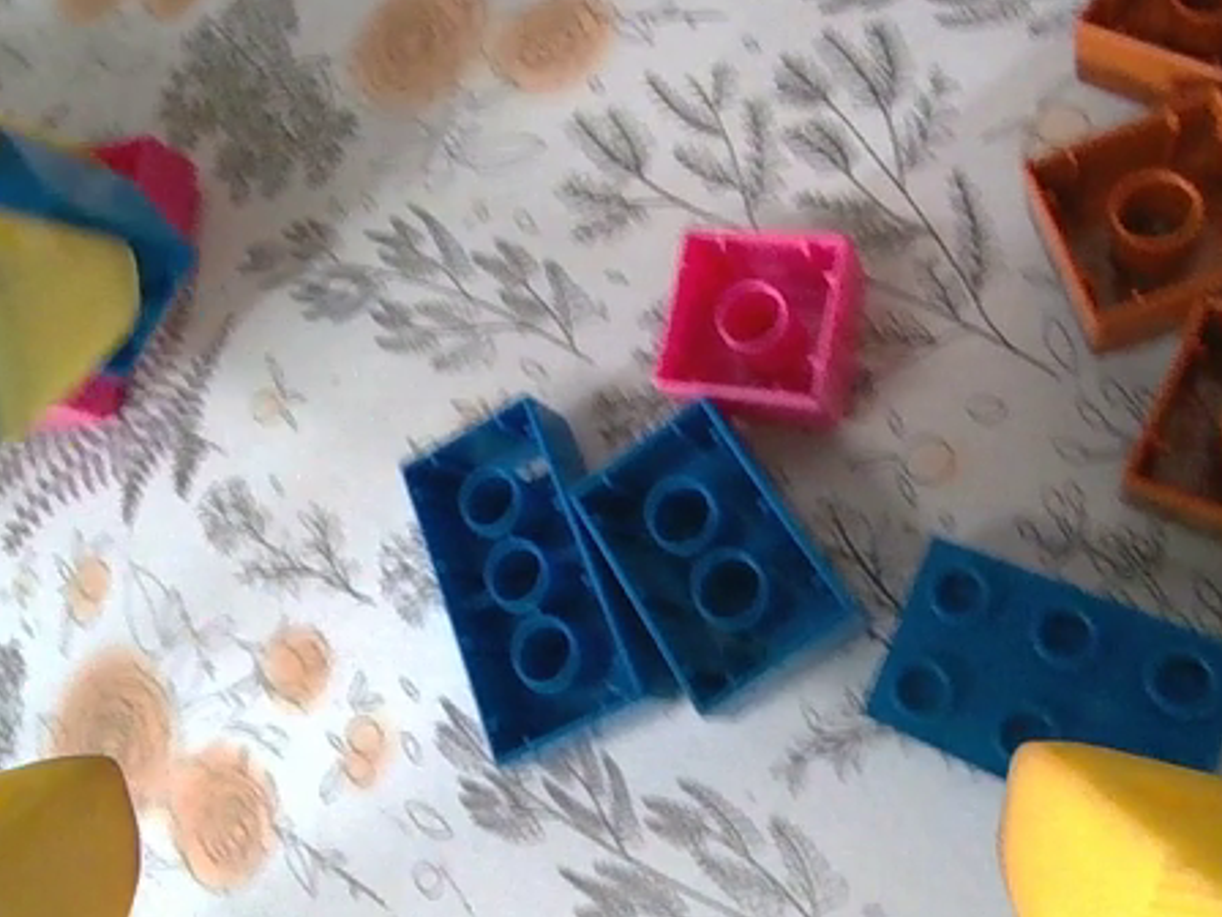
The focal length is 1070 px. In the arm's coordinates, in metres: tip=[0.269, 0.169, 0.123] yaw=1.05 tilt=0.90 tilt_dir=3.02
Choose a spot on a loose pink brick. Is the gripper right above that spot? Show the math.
Loose pink brick: pixel (756, 323)
Where the gripper would land: (838, 800)
Error right in the image: about -0.003 m
Error up in the image: about 0.084 m
Image right, in the arm's axes = (cos(yaw), sin(yaw)) = (cos(1.05), sin(1.05)) = (0.498, 0.867)
Image up, in the arm's axes = (-sin(yaw), cos(yaw)) = (-0.867, 0.498)
Move = error right * image right + error up * image up = -0.003 * (0.498, 0.867) + 0.084 * (-0.867, 0.498) = (-0.074, 0.039) m
New position = tip + move = (0.269, 0.169) + (-0.074, 0.039) = (0.195, 0.208) m
Length of the move = sqrt((-0.074)^2 + 0.039^2) = 0.084 m
Lined up (within 0.02 m)? 0.084 >= 0.02, so no
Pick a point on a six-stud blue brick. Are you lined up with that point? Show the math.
Six-stud blue brick: pixel (1054, 661)
Where the gripper would land: (838, 800)
Error right in the image: about 0.038 m
Error up in the image: about 0.018 m
Image right, in the arm's axes = (cos(yaw), sin(yaw)) = (cos(1.05), sin(1.05)) = (0.498, 0.867)
Image up, in the arm's axes = (-sin(yaw), cos(yaw)) = (-0.867, 0.498)
Move = error right * image right + error up * image up = 0.038 * (0.498, 0.867) + 0.018 * (-0.867, 0.498) = (0.003, 0.042) m
New position = tip + move = (0.269, 0.169) + (0.003, 0.042) = (0.272, 0.211) m
Length of the move = sqrt(0.003^2 + 0.042^2) = 0.042 m
Lined up (within 0.02 m)? 0.042 >= 0.02, so no
